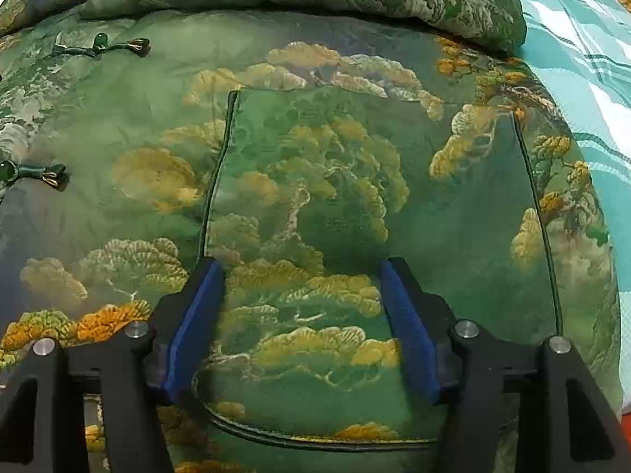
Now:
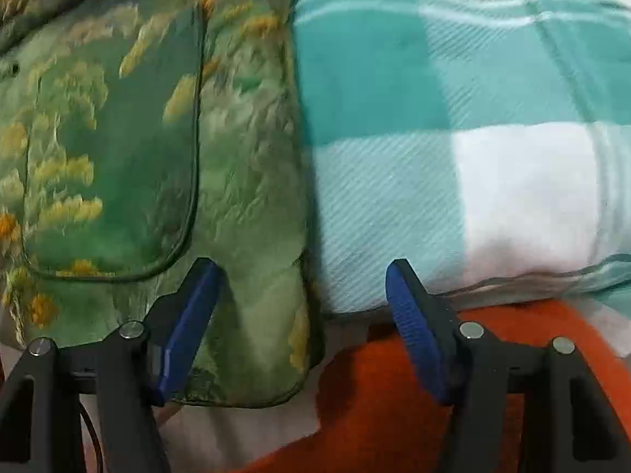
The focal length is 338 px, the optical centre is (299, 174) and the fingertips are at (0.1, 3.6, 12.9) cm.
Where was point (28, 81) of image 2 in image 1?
[193, 85]
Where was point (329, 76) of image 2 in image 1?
[615, 233]
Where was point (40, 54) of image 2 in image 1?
[217, 53]
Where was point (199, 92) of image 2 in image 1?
[544, 229]
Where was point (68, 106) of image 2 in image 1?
[331, 184]
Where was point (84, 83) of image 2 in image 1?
[365, 159]
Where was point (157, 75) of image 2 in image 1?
[491, 192]
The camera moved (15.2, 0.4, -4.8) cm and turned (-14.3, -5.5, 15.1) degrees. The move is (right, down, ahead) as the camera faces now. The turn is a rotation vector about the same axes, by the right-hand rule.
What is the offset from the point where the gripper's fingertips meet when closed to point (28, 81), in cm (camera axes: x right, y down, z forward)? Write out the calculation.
In image 1: (193, 85)
Lens distortion: too large to triangulate
Estimated depth ≈ 18.8 cm
Right of the camera ≈ -20.7 cm
Down from the camera ≈ -7.2 cm
Offset = (right, down, depth) - fingertips = (-20.7, -7.2, 18.8) - (0.1, 3.6, 12.9) = (-20.8, -10.8, 5.9) cm
If I closed now, would that point be between the fingertips? no
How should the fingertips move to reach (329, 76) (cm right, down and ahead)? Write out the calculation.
In image 1: (615, 233)
Lens distortion: too large to triangulate
Estimated depth ≈ 14.8 cm
Right of the camera ≈ 1.4 cm
Down from the camera ≈ -4.5 cm
Offset = (right, down, depth) - fingertips = (1.4, -4.5, 14.8) - (0.1, 3.6, 12.9) = (1.3, -8.1, 1.9) cm
If I closed now, would that point be between the fingertips? no
